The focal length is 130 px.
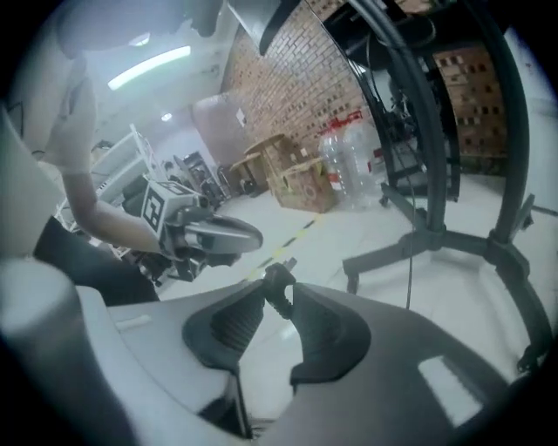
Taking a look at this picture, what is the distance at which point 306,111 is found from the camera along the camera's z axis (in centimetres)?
106.9

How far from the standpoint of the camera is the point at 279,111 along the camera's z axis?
128.3 centimetres

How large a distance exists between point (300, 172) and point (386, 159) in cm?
49.3

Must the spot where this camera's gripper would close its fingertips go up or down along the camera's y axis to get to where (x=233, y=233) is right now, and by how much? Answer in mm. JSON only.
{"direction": "up", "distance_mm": 37}

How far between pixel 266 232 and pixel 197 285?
0.61 m

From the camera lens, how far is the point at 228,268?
75.3cm

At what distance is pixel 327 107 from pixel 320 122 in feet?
0.52

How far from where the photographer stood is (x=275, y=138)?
53.52 inches

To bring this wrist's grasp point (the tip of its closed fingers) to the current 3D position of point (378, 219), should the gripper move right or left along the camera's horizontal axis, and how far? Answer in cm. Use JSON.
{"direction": "right", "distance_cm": 46.8}

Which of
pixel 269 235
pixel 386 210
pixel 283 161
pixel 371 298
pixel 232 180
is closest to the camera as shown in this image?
pixel 371 298

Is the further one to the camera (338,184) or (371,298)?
(338,184)

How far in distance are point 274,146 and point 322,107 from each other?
94.0 centimetres

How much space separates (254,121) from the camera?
1723mm

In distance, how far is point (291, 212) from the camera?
1061mm

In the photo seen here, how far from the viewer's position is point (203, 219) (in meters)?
0.19

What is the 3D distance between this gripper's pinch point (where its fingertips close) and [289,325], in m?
0.34

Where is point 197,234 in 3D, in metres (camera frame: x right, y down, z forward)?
(-0.109, 0.018, 0.157)

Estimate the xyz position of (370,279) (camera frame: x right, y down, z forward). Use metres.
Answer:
(0.285, 0.183, 0.347)

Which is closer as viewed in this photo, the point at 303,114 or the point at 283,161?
the point at 303,114

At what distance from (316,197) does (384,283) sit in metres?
0.60

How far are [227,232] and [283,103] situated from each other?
1671 mm

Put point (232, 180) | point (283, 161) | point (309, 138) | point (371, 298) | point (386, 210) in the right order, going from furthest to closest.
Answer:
point (232, 180), point (283, 161), point (309, 138), point (386, 210), point (371, 298)

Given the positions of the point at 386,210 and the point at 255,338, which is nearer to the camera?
the point at 255,338

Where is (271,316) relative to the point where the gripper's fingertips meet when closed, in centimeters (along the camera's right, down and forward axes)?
(-2.1, 25.9, 26.9)

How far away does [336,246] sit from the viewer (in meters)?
0.54

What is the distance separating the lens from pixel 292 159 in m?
1.63

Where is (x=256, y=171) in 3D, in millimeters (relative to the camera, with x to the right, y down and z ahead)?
(-500, -1071, 2687)
